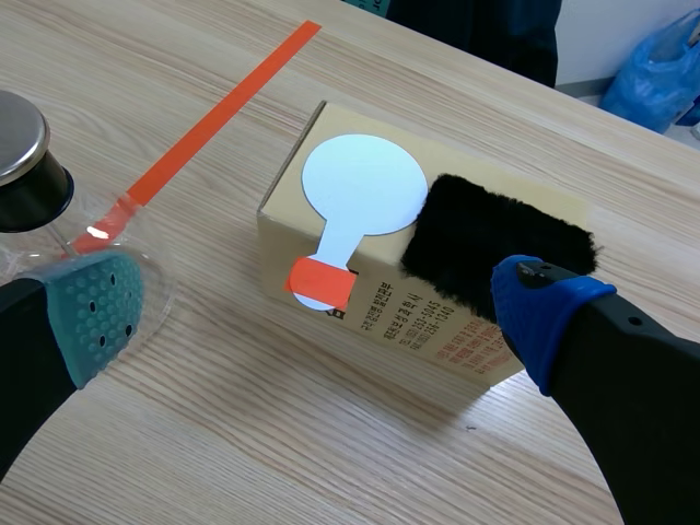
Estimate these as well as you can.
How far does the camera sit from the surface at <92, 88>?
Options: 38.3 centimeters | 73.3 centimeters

38.3 centimeters

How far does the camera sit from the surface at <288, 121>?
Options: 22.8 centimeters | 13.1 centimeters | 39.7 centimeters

39.7 centimeters

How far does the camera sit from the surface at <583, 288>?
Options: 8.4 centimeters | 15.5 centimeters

8.4 centimeters

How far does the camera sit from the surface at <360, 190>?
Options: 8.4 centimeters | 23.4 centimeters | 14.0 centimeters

23.4 centimeters

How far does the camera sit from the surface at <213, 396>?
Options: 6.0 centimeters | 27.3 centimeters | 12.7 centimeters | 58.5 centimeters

27.3 centimeters

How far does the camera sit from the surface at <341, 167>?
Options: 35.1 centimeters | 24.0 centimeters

24.0 centimeters

